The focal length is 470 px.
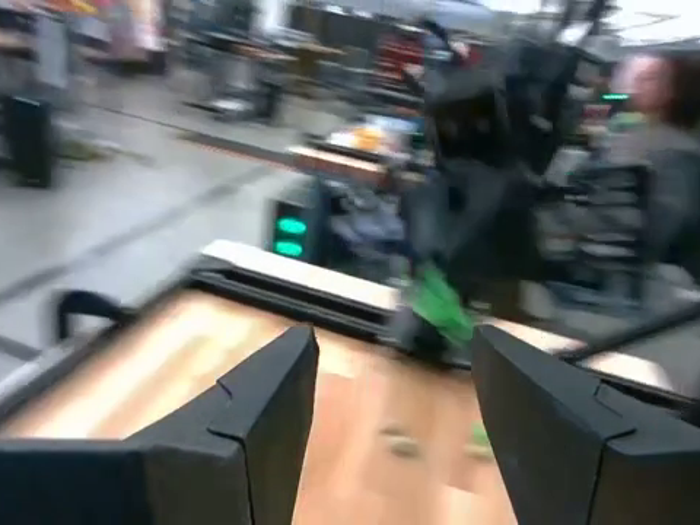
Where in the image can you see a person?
(670, 146)

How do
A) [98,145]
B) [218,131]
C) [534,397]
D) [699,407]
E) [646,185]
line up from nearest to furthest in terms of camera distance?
[534,397]
[646,185]
[699,407]
[98,145]
[218,131]

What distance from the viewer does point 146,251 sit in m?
2.574

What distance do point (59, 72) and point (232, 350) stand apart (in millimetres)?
4064

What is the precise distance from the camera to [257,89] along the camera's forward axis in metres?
5.561

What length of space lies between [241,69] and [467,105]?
5.875m

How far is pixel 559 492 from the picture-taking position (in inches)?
2.75

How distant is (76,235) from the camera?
2.612m

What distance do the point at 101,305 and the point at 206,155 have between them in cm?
413.2

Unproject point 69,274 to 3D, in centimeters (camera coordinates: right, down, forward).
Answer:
(-132.4, 5.9, 223.4)

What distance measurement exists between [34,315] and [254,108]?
4236 mm

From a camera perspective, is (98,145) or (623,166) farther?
(98,145)

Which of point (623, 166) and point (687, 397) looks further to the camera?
point (687, 397)

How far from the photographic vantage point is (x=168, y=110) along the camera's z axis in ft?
18.319

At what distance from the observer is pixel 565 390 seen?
0.072 meters

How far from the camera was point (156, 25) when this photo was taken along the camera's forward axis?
216.48 inches

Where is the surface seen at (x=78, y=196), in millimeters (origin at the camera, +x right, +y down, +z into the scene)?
(-1772, -432, 3087)

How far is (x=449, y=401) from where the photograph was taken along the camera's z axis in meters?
0.579

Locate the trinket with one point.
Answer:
(439, 304)
